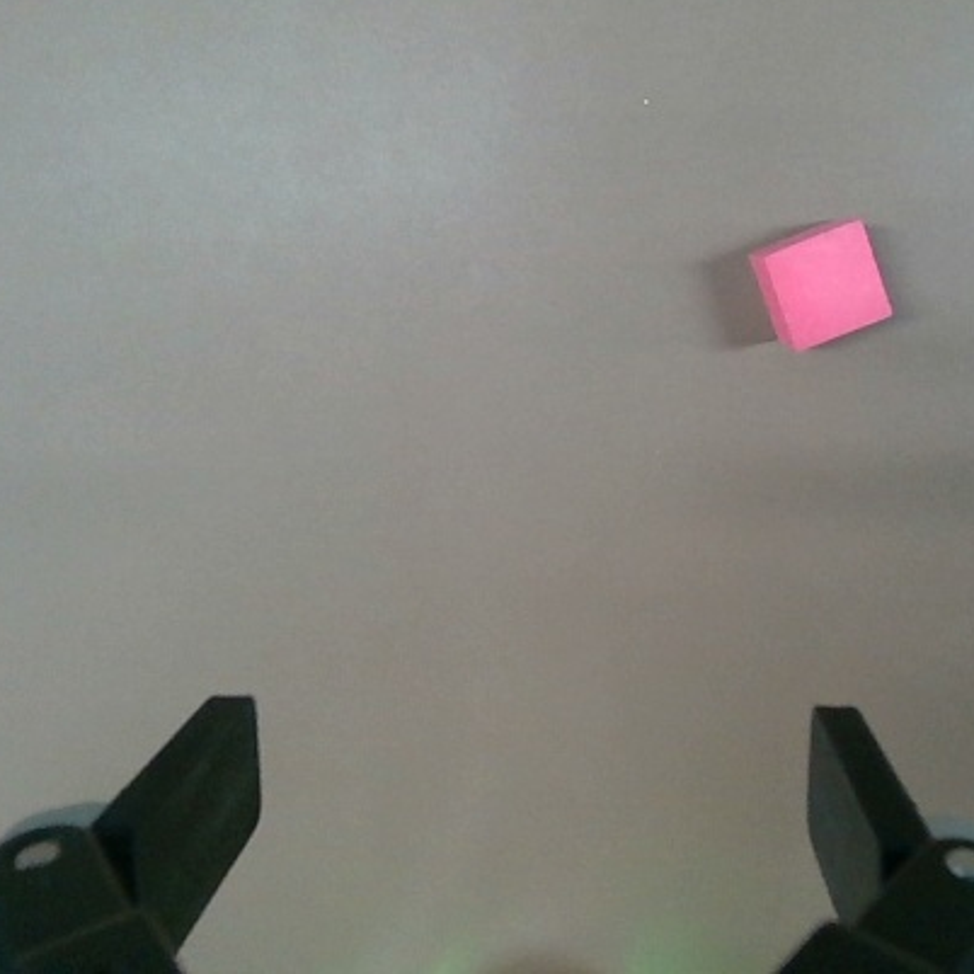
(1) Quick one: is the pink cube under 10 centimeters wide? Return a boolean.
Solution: true
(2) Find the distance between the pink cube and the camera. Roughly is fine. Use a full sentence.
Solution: The pink cube lies at roughly 54 centimeters from the camera.
